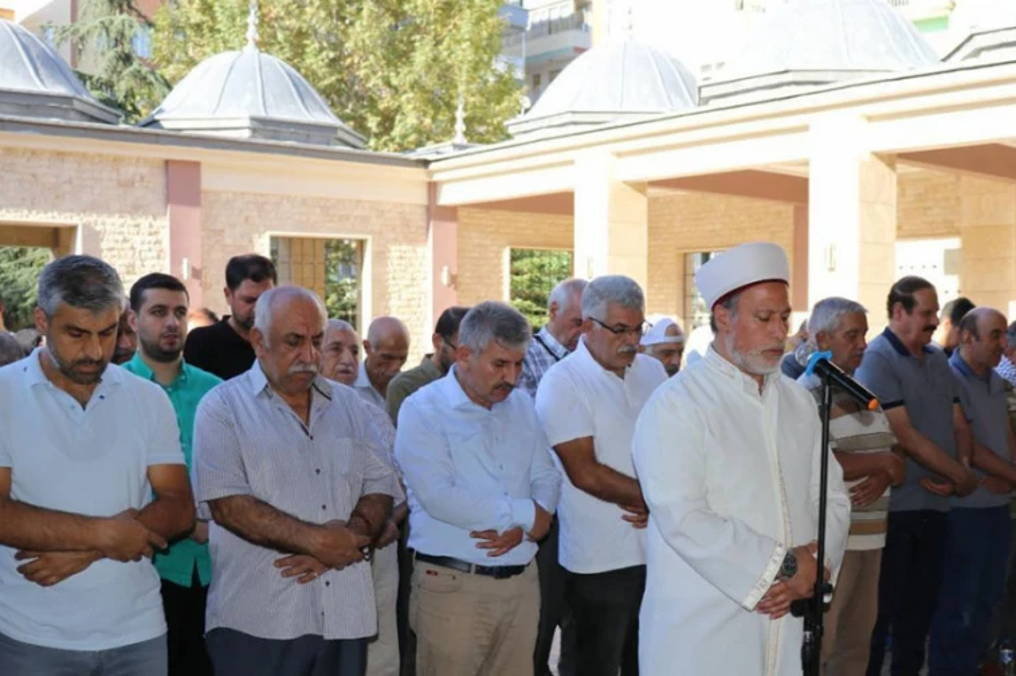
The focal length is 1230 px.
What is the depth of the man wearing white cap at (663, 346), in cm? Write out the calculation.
Opposite edges: (646, 330), (681, 365)
Actual span across the line of sight: about 27.1 cm
Apparent span = sqrt((681 - 646)^2 + (365 - 330)^2) = 49 px
Depth = focal length * actual span / apparent span = 1230 * 27.1 / 49 = 680.3 cm
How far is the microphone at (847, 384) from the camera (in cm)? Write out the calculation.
Opposite edges: (809, 358), (879, 405)
Actual span across the line of sight: about 24.3 cm
Apparent span = sqrt((879 - 809)^2 + (405 - 358)^2) = 84 px
Depth = focal length * actual span / apparent span = 1230 * 24.3 / 84 = 355.8 cm
